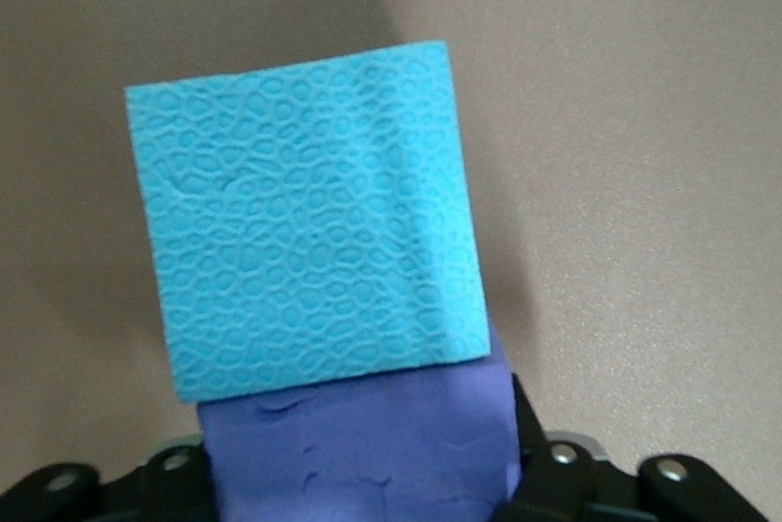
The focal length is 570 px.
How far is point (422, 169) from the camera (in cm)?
10.2
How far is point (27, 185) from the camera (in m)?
0.166
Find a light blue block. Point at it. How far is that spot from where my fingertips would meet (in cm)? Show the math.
Where the fingertips would meet: pixel (385, 397), depth: about 16.4 cm
Light blue block: pixel (303, 187), depth: about 10.2 cm
Ahead = object depth - fingertip depth = 10.2 - 16.4 = -6.2 cm
Right of the fingertips: about -1.1 cm
Down from the fingertips: about -6.0 cm
Total distance = sqrt(ahead^2 + right^2 + down^2) = sqrt((-6.2)^2 + (-1.1)^2 + (-6.0)^2) = 8.7 cm
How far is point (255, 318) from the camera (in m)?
0.104
